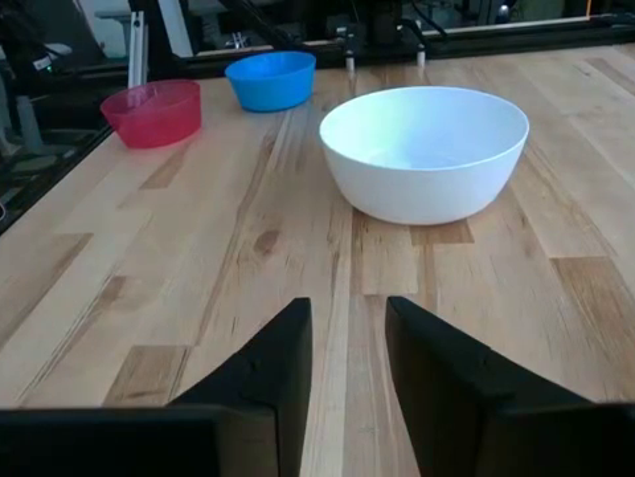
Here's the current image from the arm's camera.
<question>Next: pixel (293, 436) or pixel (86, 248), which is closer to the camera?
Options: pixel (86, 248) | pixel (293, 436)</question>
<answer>pixel (293, 436)</answer>
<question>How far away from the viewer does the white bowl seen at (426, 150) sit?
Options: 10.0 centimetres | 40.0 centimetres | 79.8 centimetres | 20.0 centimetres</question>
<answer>40.0 centimetres</answer>
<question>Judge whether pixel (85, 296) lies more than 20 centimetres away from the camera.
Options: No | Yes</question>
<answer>Yes</answer>
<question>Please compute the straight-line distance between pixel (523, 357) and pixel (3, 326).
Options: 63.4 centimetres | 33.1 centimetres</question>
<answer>33.1 centimetres</answer>
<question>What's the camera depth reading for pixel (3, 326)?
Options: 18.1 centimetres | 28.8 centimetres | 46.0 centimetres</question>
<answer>28.8 centimetres</answer>
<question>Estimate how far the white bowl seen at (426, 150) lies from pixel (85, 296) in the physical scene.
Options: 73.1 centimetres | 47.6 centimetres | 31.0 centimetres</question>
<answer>31.0 centimetres</answer>
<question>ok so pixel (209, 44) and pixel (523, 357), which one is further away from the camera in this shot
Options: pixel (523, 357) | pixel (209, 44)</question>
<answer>pixel (209, 44)</answer>
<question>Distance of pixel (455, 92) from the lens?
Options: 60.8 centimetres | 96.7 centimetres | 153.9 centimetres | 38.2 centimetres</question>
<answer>38.2 centimetres</answer>
